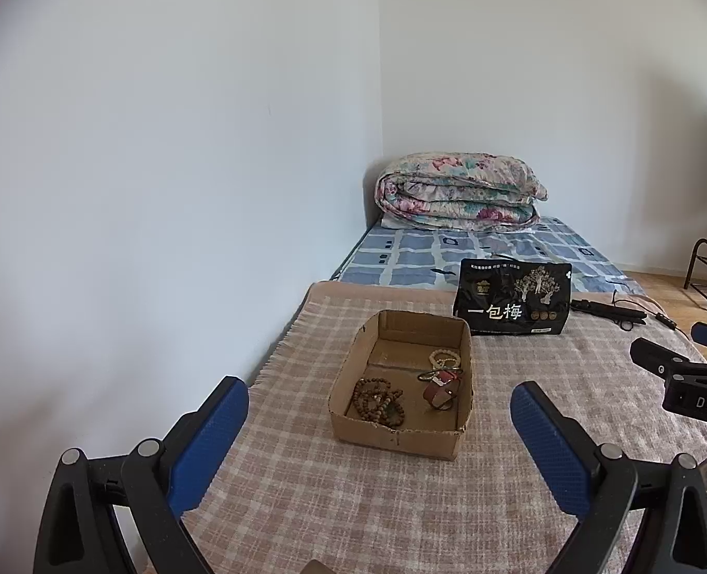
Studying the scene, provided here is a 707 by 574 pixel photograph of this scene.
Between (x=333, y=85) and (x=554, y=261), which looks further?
(x=554, y=261)

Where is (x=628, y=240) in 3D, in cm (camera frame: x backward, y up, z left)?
(-148.3, 31.4, -176.6)

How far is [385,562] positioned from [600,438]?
0.335 meters

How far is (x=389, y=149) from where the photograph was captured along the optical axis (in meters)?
1.669

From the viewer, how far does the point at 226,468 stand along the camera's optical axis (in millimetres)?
348

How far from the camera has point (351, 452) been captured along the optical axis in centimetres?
37.4

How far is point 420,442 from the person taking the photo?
13.20 inches

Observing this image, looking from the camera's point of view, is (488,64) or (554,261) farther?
(488,64)

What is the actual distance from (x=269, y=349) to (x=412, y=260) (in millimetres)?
592

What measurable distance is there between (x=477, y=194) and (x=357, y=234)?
20.99 inches

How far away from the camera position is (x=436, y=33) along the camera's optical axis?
51.51 inches

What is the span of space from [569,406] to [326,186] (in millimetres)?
778

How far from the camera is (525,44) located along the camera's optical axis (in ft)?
3.938

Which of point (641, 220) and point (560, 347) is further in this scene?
point (641, 220)

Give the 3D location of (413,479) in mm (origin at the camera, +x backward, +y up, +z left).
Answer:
(-327, -230, -68)

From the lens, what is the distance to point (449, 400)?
1.415ft

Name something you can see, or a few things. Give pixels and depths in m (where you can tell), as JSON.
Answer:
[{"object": "brown bead necklace", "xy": [378, 402]}, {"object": "red strap band", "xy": [442, 392]}, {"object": "folded floral quilt", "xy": [460, 192], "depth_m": 1.246}, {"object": "pale bead bracelet", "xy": [445, 361]}, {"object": "shallow cardboard box", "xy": [395, 433], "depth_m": 0.334}, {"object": "black snack bag", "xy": [512, 298], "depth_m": 0.558}]

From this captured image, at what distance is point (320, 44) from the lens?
2.228 feet
